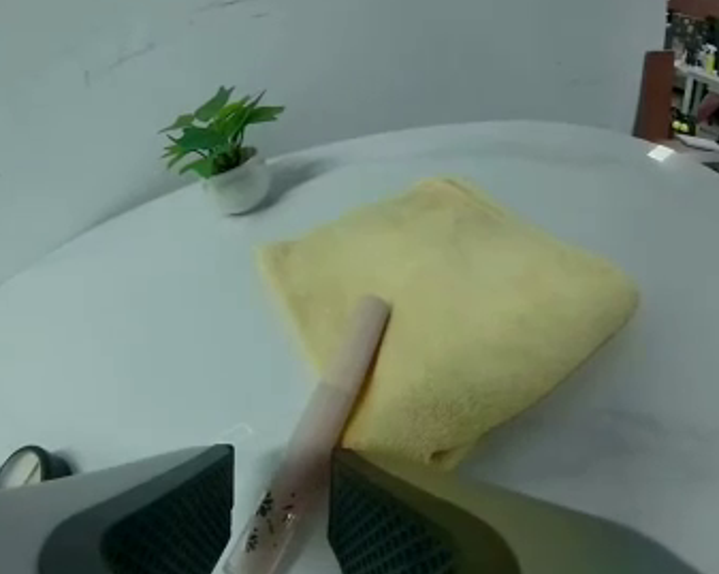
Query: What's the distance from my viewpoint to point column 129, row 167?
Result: 32 centimeters
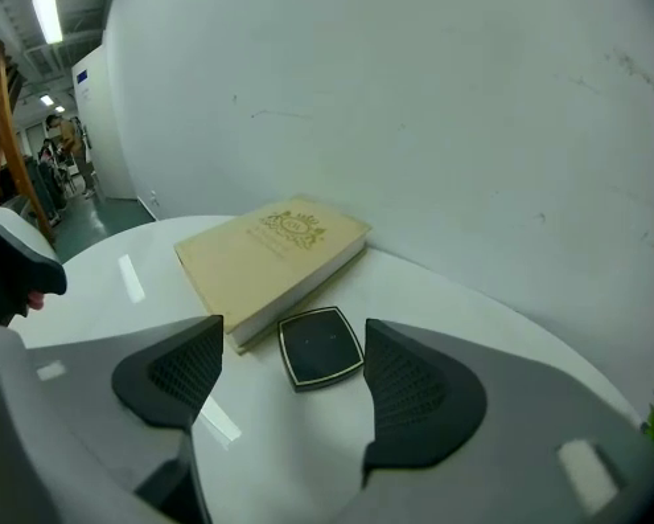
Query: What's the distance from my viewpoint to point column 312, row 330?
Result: 19 centimeters
